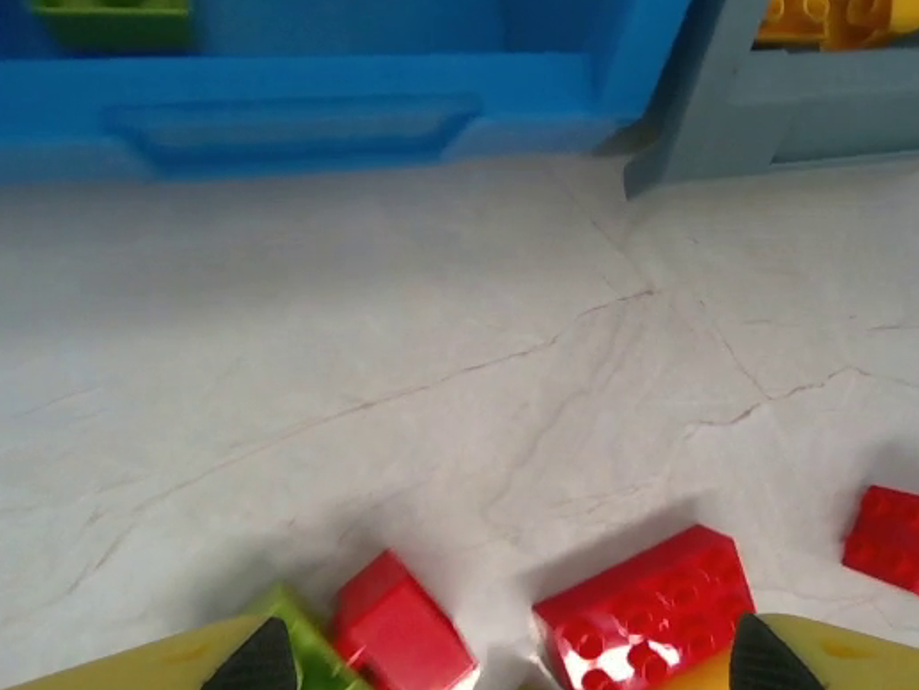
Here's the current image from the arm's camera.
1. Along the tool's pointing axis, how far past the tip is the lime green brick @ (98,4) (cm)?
11.2 centimeters
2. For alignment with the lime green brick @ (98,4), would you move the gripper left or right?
left
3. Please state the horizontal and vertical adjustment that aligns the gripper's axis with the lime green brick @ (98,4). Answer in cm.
9.3 centimeters left / 8.2 centimeters up
